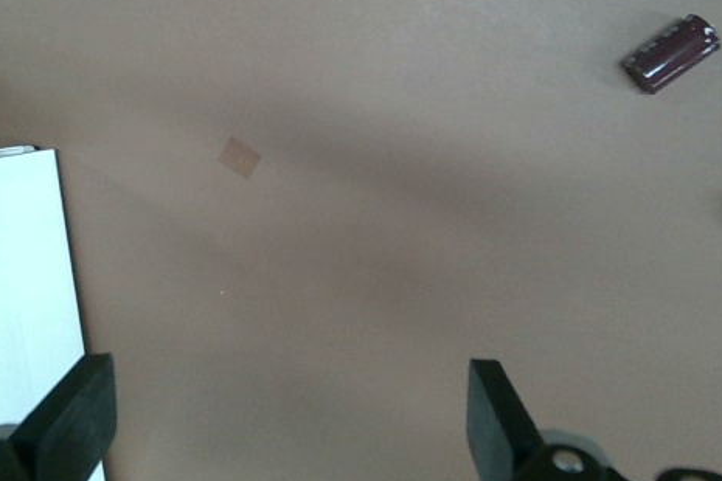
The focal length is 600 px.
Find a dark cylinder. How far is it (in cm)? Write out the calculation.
Position in the image: (685, 42)
Edges: (659, 35), (685, 72)
Span in the image = √((685 − 659)² + (72 − 35)²) = 45 px
Real span ≈ 3.0 cm
Distance from the camera = focal length × real span / span in the image = 600 × 3.0 / 45 = 40.0 cm
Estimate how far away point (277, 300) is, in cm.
49.5
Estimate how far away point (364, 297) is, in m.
0.481
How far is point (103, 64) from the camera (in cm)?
49.3
